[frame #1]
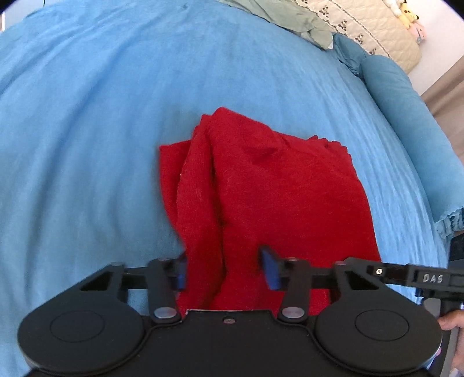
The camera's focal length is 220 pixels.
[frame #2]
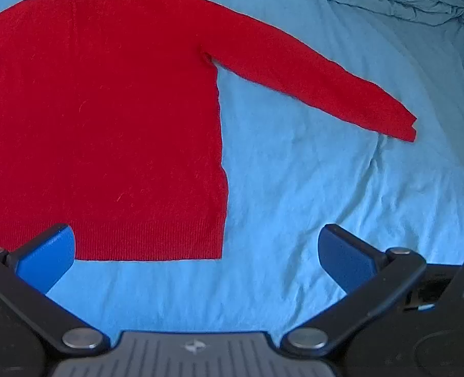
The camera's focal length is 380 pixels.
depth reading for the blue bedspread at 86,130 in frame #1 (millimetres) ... 147
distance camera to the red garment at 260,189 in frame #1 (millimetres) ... 156
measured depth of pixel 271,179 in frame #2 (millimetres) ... 611
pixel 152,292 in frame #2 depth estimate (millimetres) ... 519
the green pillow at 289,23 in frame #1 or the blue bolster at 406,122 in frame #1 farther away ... green pillow
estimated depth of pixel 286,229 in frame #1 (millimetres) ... 154
